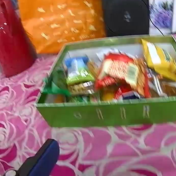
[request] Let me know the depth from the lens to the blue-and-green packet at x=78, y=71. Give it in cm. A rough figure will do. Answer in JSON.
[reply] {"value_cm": 28}
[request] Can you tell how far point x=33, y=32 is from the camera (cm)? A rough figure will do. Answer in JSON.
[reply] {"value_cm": 45}
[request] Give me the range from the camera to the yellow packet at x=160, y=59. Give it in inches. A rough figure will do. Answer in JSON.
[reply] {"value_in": 11}
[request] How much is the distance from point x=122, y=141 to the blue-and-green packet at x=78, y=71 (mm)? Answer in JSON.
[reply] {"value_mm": 142}
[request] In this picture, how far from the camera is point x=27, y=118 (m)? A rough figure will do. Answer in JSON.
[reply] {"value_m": 0.33}
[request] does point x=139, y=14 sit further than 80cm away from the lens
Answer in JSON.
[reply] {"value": false}
